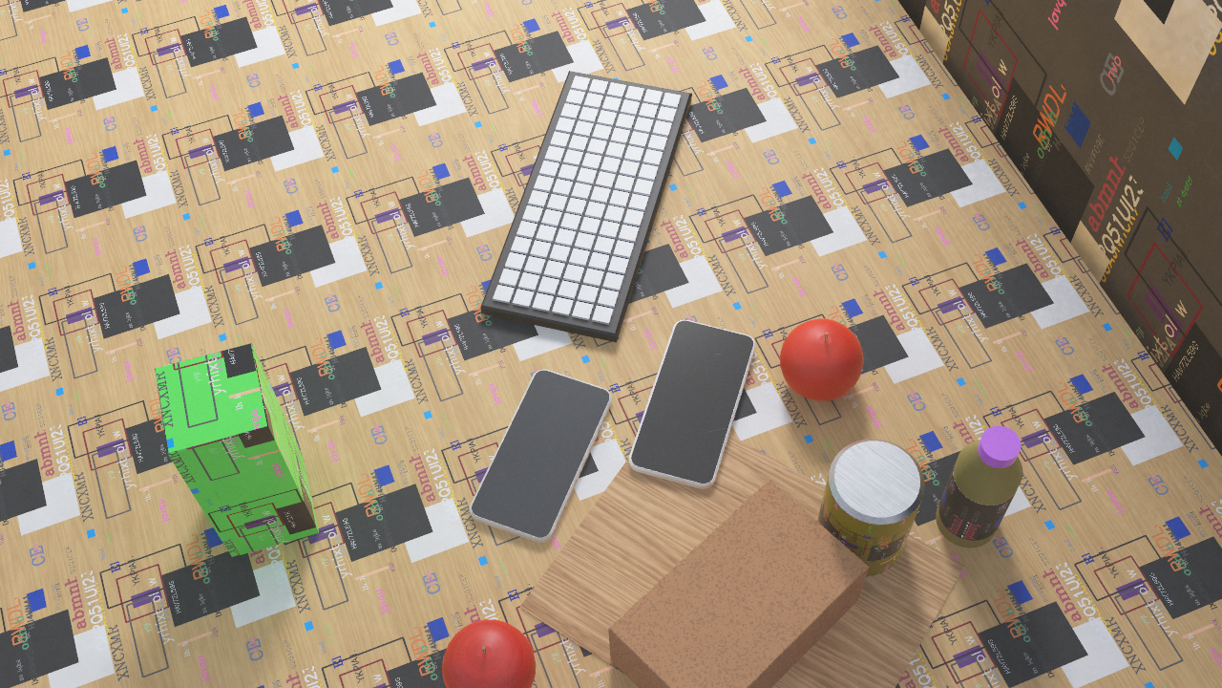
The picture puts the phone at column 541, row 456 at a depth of 1.23 meters.
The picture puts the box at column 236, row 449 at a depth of 1.06 meters.
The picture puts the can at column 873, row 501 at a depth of 1.09 meters.
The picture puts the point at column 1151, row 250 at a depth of 1.22 meters.
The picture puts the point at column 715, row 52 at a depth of 1.49 meters.
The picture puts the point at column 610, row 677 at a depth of 1.13 meters.
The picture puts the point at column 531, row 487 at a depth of 1.21 meters.
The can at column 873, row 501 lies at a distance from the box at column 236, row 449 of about 0.48 meters.
